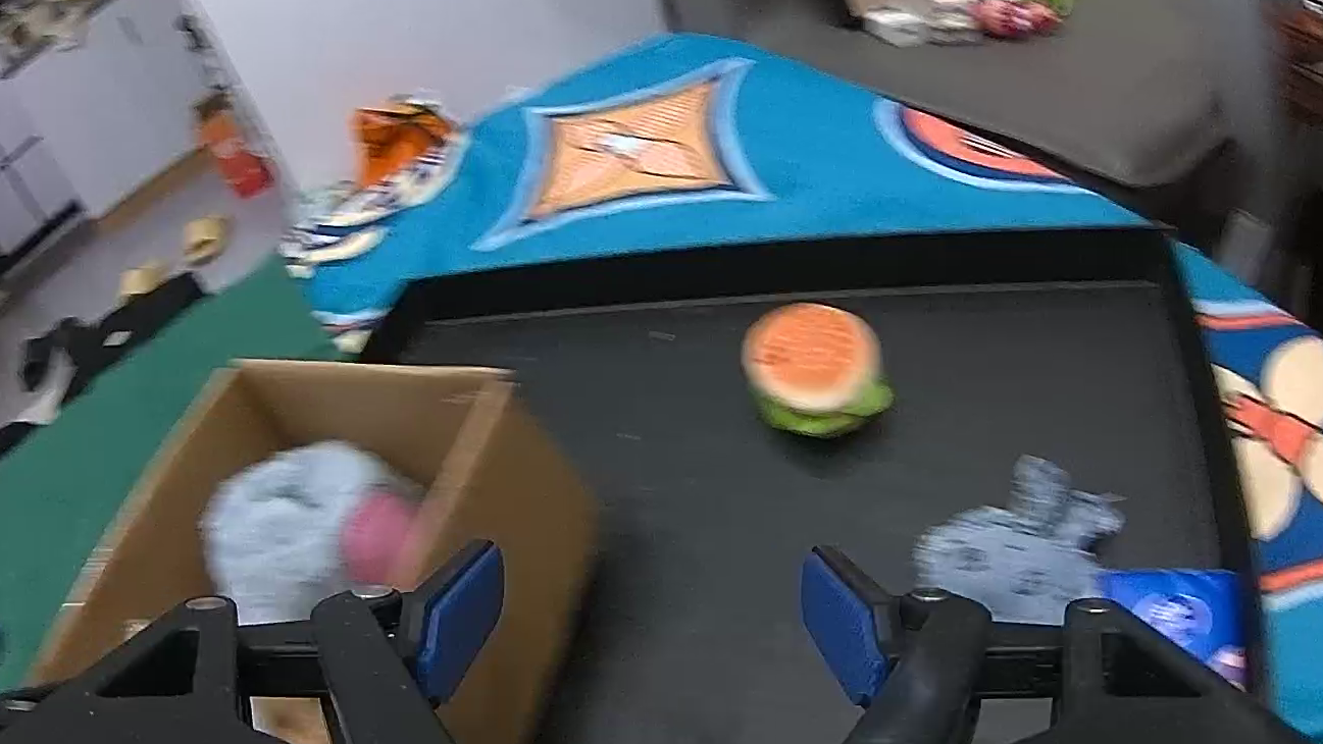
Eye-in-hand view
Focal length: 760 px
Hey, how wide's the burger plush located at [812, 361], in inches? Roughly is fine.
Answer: 2 inches
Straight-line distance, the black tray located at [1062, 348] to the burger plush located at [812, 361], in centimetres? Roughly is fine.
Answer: 11 centimetres
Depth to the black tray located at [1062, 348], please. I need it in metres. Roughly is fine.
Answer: 0.29 metres
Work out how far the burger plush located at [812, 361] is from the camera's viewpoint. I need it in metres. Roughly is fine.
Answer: 0.29 metres
